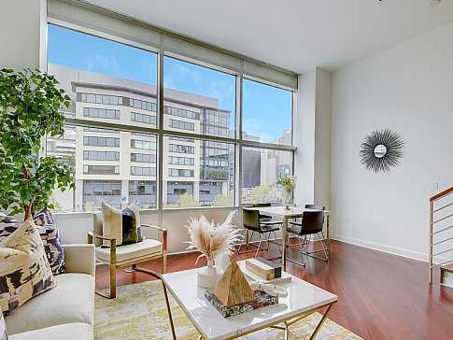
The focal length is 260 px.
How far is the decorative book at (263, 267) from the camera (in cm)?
179.0
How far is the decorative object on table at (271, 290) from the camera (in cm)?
154.1
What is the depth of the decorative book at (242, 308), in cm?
140.7
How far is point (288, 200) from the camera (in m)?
4.426
